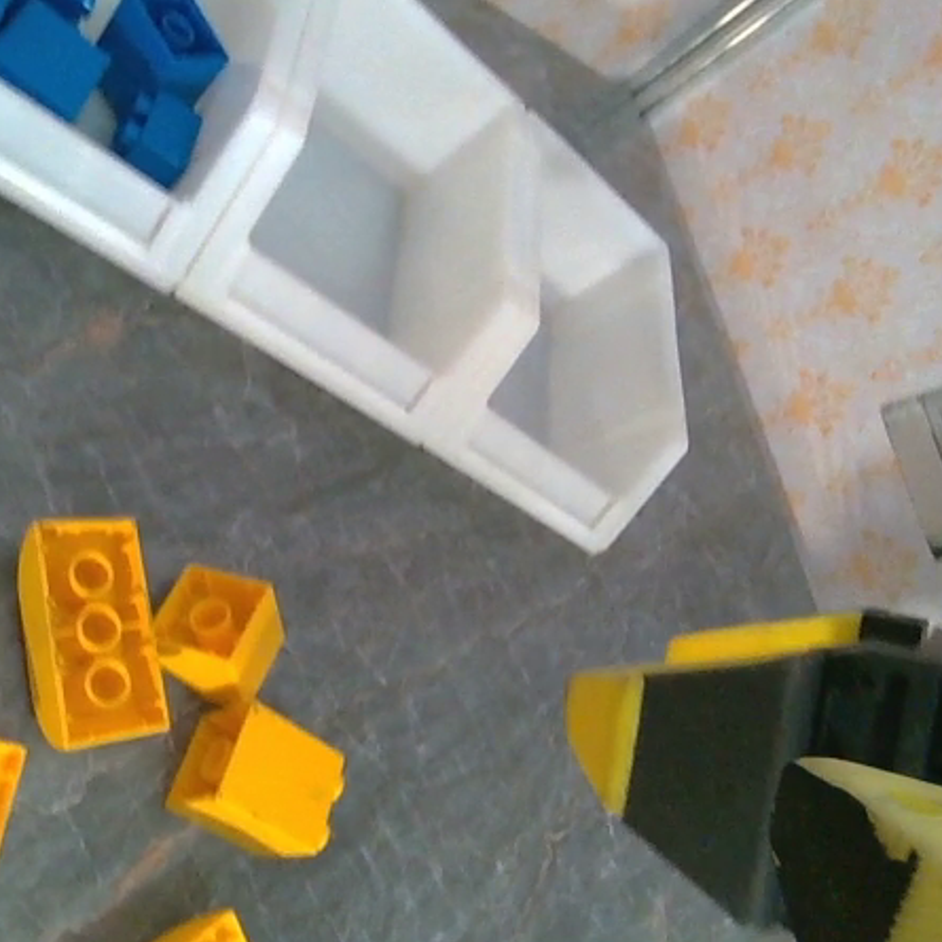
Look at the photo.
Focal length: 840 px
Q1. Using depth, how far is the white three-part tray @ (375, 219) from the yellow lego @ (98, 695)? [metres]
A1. 0.287

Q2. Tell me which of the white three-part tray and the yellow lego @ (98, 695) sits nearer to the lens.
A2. yellow lego

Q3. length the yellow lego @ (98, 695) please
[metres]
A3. 0.064

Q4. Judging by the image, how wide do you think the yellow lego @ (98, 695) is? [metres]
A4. 0.035

